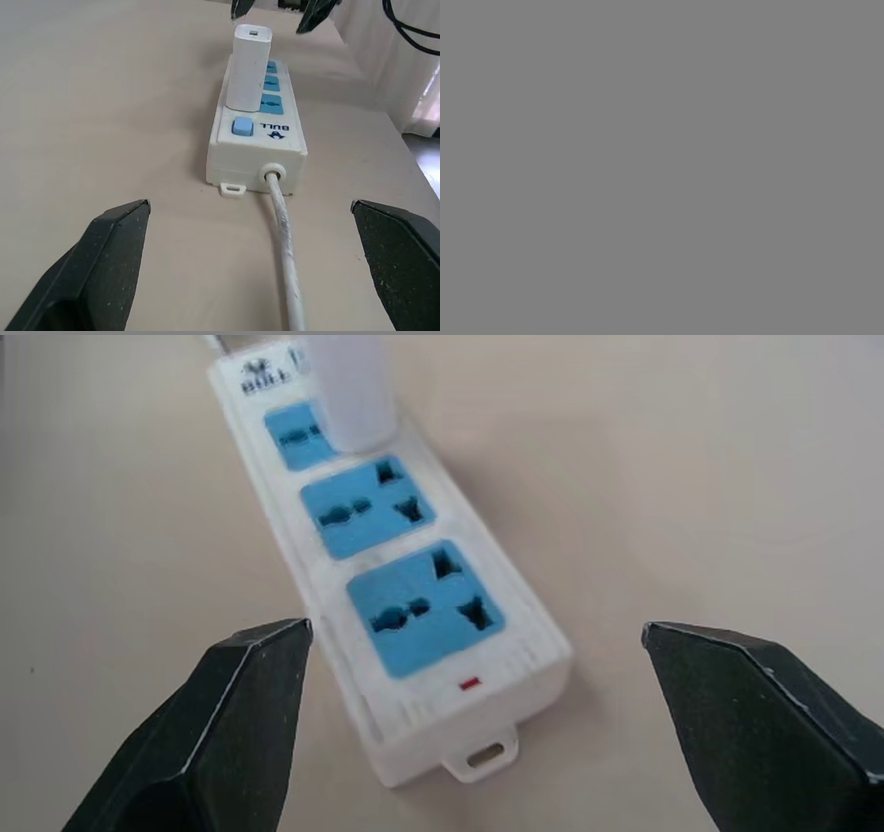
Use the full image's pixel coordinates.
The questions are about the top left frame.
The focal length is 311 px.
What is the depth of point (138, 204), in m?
0.094
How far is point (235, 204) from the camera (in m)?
0.196
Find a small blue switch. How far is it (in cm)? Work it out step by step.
Position in the image: (241, 126)
Opposite edges: (232, 126), (252, 126)
Apparent size = 252 - 232 = 20 px
Physical size ~ 1.3 cm
Depth = focal length * physical size / apparent size = 311 * 1.3 / 20 = 20.2 cm
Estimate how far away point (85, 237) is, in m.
0.068
